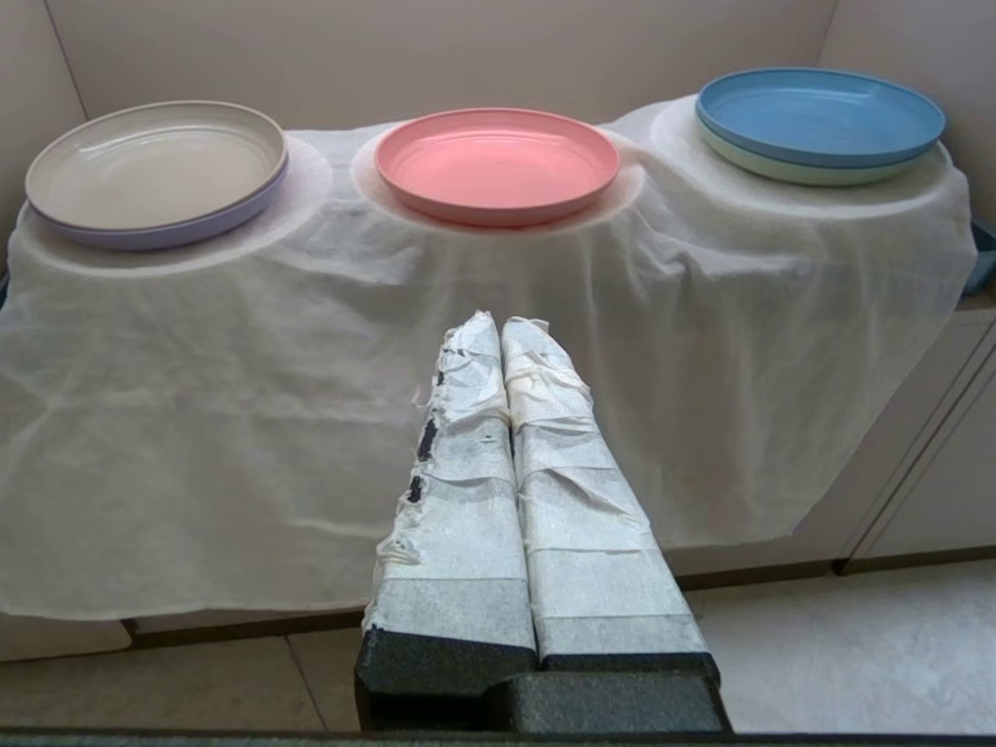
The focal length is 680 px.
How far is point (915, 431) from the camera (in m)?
0.630
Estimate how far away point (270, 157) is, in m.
0.552
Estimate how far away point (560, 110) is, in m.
0.744
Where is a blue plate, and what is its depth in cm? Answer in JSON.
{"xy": [808, 115], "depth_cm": 61.2}
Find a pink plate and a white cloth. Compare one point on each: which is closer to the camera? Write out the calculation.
Pink plate: at (490, 167), depth ≈ 56.5 cm
White cloth: at (209, 366), depth ≈ 46.2 cm
Comparison: 46.2 < 56.5
Closer to the camera: white cloth
